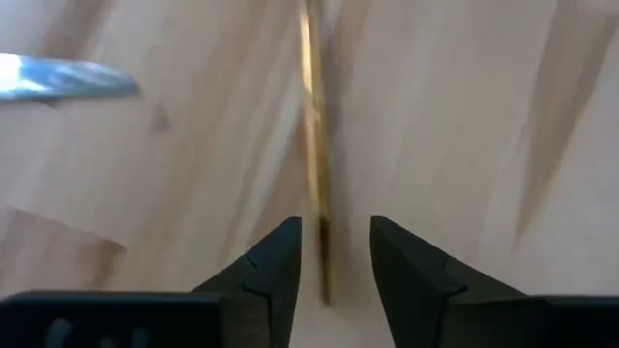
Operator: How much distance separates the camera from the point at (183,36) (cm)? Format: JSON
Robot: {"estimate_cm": 12.6}
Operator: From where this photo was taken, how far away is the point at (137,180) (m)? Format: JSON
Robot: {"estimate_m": 0.119}
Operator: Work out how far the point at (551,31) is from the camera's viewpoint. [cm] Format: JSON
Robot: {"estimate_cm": 14.2}
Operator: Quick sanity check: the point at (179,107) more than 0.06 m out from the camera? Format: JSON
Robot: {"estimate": true}
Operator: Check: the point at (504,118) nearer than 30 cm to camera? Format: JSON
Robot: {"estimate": true}
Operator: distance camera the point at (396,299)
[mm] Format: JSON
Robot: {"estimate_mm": 82}
